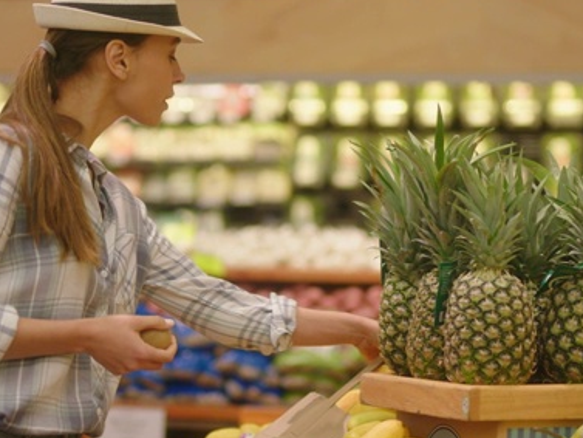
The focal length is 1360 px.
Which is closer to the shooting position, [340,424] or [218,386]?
[340,424]

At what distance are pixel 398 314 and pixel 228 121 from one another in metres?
5.49

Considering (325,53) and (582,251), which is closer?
(582,251)

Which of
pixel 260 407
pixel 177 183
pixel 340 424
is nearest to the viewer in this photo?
pixel 340 424

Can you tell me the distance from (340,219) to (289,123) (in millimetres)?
682

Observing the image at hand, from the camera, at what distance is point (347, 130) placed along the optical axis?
27.5ft

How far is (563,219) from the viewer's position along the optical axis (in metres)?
3.04

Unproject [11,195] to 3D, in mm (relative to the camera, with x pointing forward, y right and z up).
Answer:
(2671, -553, 46)

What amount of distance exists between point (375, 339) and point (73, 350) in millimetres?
996

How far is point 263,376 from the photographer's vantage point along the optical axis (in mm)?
6713

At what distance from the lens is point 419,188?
3104 millimetres

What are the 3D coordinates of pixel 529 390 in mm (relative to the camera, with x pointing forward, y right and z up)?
(2802, 490, -353)

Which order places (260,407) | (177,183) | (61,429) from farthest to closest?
(177,183) → (260,407) → (61,429)

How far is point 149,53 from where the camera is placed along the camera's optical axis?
9.64 ft

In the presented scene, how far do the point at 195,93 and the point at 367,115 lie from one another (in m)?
1.07

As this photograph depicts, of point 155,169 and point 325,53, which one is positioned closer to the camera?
point 325,53

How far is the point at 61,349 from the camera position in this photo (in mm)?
2612

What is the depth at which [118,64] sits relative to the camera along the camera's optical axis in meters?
2.90

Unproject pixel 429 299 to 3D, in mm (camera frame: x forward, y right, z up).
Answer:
(2942, 297, -174)

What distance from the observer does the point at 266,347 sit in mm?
3274

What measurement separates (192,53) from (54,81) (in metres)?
4.12

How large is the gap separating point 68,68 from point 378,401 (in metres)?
1.01

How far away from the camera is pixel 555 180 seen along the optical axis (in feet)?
10.8
